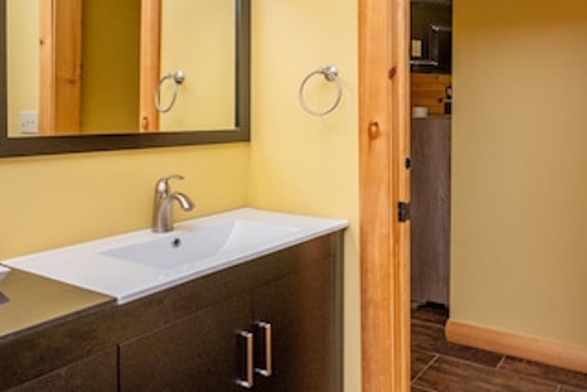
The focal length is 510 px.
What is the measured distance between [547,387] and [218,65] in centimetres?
199

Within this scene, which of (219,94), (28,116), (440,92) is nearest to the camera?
(28,116)

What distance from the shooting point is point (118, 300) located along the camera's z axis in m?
1.16

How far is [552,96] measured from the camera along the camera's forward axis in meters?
2.26

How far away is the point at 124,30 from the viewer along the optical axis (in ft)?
5.57

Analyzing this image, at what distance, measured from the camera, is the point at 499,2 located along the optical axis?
7.83 feet

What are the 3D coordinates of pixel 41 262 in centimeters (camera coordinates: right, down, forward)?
(-60, 16, 146)

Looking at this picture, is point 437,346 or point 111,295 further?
point 437,346

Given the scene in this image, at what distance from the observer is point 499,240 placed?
255cm

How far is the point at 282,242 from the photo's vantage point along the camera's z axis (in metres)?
1.53

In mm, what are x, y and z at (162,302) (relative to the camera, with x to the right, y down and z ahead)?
(-269, 231, 1248)

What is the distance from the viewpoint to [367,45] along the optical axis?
1.60 metres

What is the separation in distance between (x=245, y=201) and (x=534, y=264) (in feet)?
4.84

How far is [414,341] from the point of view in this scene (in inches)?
111

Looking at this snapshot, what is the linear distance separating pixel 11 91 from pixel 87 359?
28.6 inches

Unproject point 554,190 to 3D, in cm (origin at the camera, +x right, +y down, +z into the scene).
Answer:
(129, -2, 231)

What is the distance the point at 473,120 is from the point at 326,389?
5.10 feet

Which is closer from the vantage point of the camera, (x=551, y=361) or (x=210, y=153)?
(x=210, y=153)

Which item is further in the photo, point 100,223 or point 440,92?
point 440,92

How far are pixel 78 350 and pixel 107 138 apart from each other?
0.73 meters

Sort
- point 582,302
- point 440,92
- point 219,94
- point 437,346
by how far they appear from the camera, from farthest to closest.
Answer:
point 440,92 → point 437,346 → point 582,302 → point 219,94

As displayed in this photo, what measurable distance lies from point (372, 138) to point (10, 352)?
1.04m

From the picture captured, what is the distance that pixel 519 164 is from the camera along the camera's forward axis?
2423mm
